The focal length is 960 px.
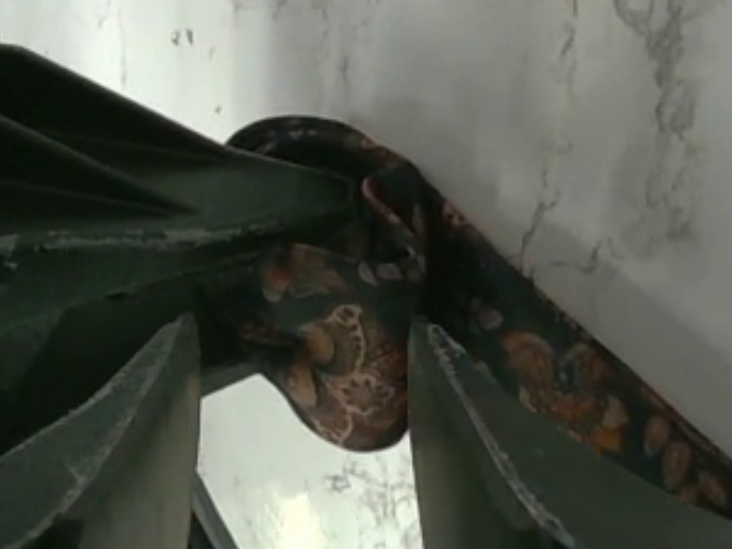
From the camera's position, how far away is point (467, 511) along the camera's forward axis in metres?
0.09

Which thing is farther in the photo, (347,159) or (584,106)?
(347,159)

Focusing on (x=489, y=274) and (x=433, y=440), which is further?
(x=489, y=274)

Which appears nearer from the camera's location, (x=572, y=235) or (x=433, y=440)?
(x=433, y=440)

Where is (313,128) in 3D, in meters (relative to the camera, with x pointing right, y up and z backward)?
(-0.011, 0.031, -0.202)

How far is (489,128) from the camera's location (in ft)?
0.55

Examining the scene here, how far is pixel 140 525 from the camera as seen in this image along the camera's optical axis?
3.66 inches

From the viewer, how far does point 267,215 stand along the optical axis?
0.18 m

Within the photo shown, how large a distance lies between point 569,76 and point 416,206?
0.151 ft

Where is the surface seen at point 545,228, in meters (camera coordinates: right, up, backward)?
(0.029, 0.008, -0.159)

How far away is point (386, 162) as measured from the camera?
0.19 m

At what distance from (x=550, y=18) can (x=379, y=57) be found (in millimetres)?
54

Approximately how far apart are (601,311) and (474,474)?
70 mm

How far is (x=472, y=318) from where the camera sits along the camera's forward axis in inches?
6.78

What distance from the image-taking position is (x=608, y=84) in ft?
0.46

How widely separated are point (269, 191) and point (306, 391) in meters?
0.04

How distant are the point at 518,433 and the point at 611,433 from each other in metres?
0.05

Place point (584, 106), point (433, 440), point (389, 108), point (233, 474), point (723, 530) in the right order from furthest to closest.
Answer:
1. point (233, 474)
2. point (389, 108)
3. point (584, 106)
4. point (433, 440)
5. point (723, 530)

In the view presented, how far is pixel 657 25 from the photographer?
0.13 m

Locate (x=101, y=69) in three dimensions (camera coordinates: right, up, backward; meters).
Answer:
(-0.110, 0.085, -0.387)

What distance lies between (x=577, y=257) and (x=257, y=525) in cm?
21.1

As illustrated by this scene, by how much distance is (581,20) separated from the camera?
141 mm

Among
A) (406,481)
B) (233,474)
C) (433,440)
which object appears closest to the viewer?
(433,440)
